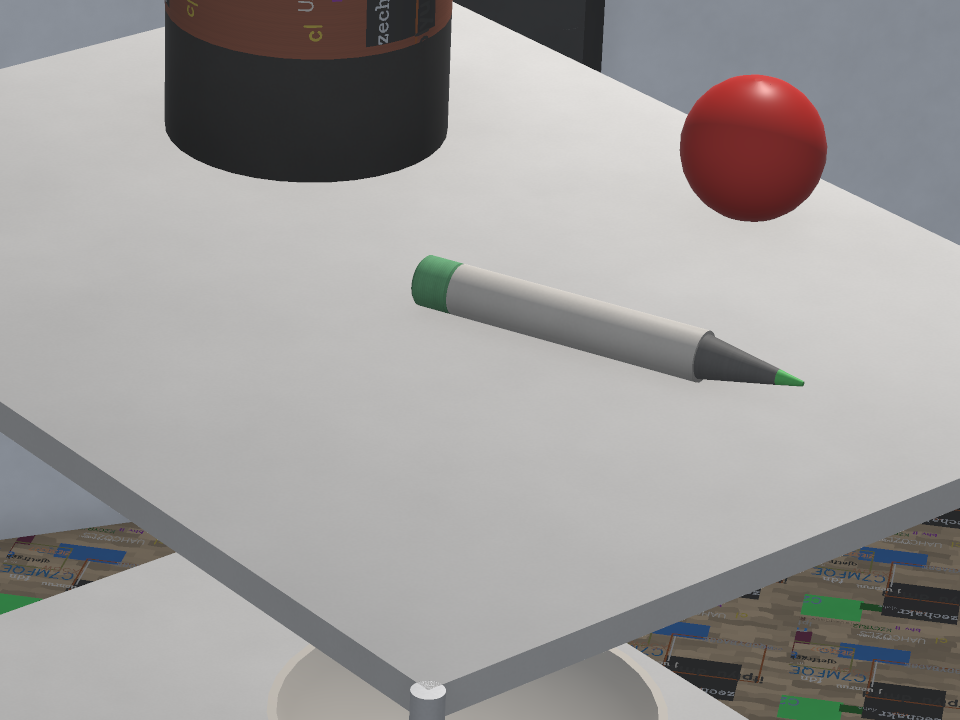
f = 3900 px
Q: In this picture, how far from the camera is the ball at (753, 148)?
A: About 113.3 centimetres.
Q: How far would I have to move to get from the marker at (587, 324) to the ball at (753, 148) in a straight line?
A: It comes to 9.6 centimetres.
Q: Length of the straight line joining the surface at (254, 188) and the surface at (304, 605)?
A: Just about 24.7 centimetres.
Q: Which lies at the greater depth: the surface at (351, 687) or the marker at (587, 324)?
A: The surface at (351, 687) lies farther out.
